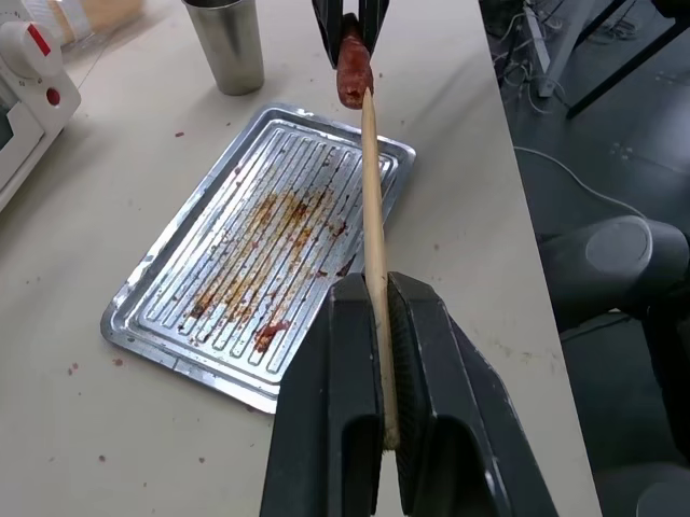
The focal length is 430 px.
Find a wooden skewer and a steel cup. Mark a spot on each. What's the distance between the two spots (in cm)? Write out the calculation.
Wooden skewer: at (372, 215), depth ≈ 11.8 cm
Steel cup: at (228, 44), depth ≈ 34.5 cm
Gap in the image plane ≈ 19.2 cm
Depth gap = 34.5 − 11.8 = 22.7 cm
Straight-line distance = √(gap in the image plane² + depth gap²) = √(19.2² + 22.7²) = 29.7 cm
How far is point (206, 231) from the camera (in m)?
0.291
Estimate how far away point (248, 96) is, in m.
0.381
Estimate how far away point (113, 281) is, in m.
0.278
